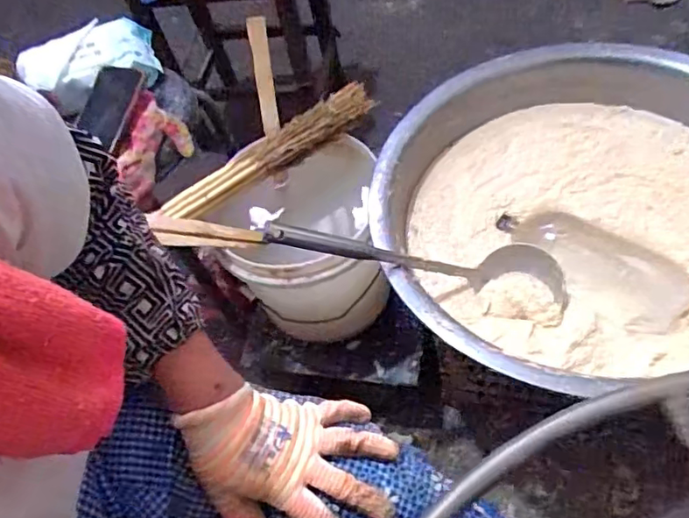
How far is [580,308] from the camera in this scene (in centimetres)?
70.6

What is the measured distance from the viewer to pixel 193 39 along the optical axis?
149.0cm

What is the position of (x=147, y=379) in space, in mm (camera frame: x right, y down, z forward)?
(-154, 94, 452)

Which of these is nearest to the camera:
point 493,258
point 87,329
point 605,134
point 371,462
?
point 87,329

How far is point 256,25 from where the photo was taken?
0.834m

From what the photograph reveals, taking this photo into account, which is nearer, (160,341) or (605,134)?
(160,341)

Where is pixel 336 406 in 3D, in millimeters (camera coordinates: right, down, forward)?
(-7, 129, 504)

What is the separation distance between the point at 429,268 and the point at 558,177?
25.2 cm

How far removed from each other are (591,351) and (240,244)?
459 mm

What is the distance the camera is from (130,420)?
1.530 ft

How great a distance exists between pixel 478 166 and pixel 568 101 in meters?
0.182

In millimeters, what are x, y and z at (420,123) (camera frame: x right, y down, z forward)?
(111, -198, 838)

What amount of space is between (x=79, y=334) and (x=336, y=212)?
0.625 m

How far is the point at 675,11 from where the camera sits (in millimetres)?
1430

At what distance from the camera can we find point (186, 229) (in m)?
0.748

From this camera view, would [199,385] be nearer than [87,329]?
No

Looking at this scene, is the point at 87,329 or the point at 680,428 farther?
the point at 680,428

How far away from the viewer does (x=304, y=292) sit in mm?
775

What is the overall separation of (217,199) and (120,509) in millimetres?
432

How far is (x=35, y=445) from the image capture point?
0.816ft

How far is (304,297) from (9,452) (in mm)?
551

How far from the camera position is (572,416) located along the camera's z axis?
44.1 cm

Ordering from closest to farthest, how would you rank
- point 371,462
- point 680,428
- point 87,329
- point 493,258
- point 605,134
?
point 87,329
point 680,428
point 371,462
point 493,258
point 605,134
